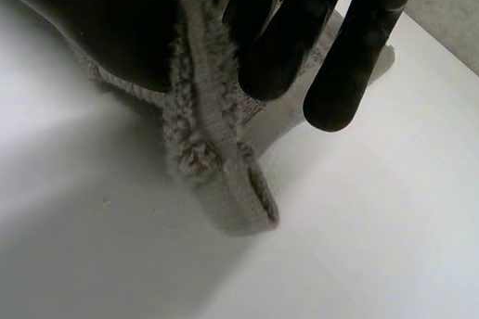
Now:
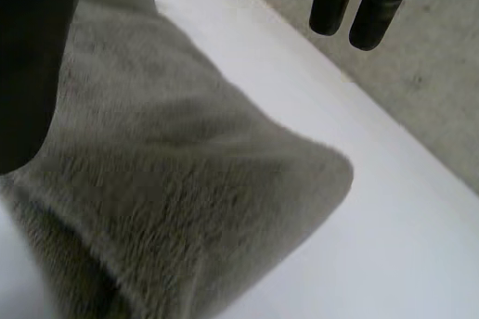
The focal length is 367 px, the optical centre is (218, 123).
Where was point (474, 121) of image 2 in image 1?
out of view
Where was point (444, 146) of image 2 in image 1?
[466, 43]
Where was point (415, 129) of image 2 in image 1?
[434, 27]
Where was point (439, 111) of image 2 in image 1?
[463, 4]
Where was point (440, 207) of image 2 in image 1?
[456, 102]
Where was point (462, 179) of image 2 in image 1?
out of view
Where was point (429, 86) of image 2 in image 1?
out of view
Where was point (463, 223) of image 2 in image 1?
out of view
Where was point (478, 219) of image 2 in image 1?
out of view
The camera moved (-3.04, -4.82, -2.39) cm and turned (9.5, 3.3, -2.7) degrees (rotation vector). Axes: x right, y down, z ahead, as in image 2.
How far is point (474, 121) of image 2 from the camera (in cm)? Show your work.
Same point in image 1: out of view, so can't triangulate
Estimated depth ≈ 58.4 cm
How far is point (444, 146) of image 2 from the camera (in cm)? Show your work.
Same point in image 1: (466, 43)
Lens distortion: small
With the camera's turn undone = (466, 43) rotated by (-9.5, -3.3, 2.7) degrees = (434, 117)
Shift in y = 117 - 146 = -29 px
Pixels from centre = 117 - 123 = -6 px
Depth = (focal length · move down - pixels from centre · move ahead) / shift = (367 · (-4.82) - (-6) · (-2.39)) / (-29) = (-1768.94 - 14.34) / (-29) = -1783.28 / (-29) = 61.5 cm
